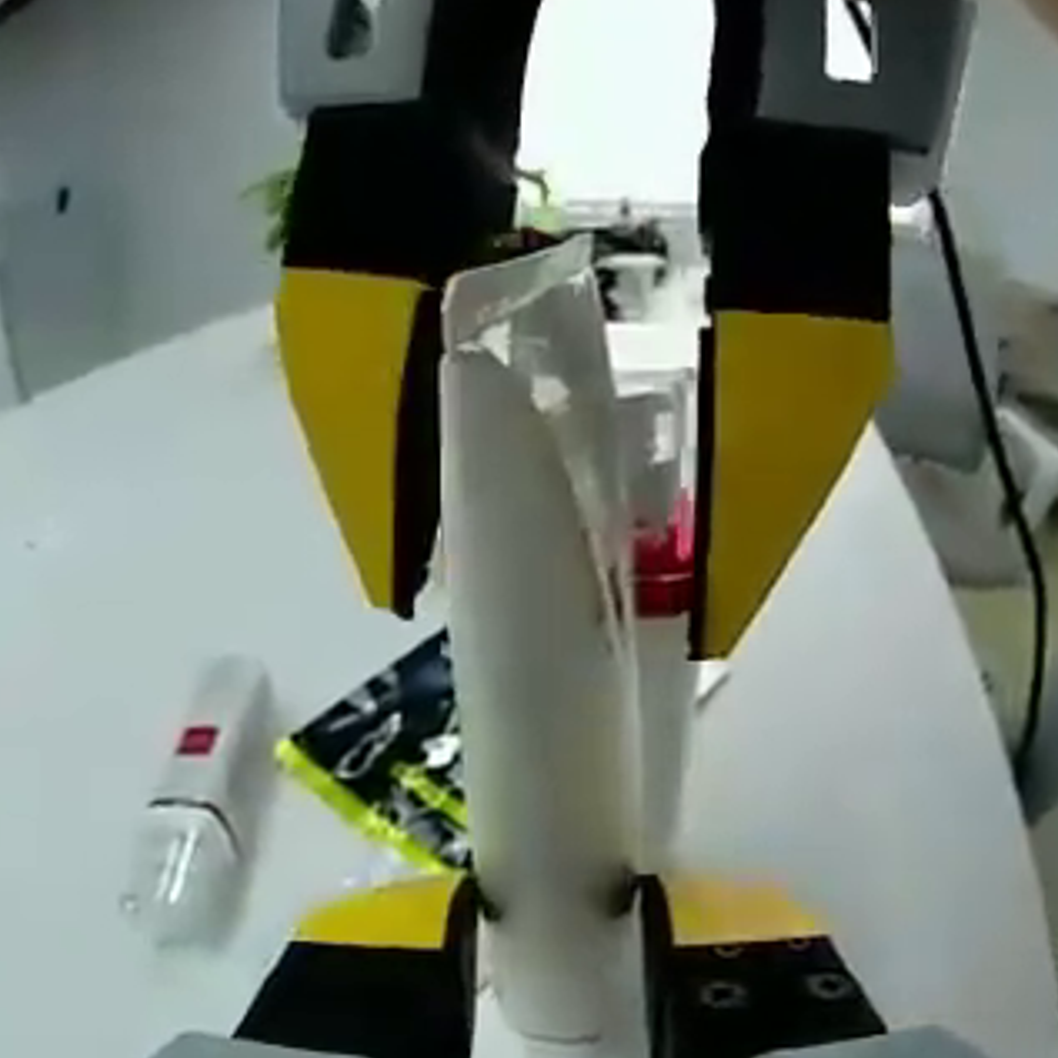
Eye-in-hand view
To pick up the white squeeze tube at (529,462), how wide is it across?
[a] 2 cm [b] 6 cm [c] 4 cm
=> a
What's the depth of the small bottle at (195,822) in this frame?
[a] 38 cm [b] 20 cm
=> b
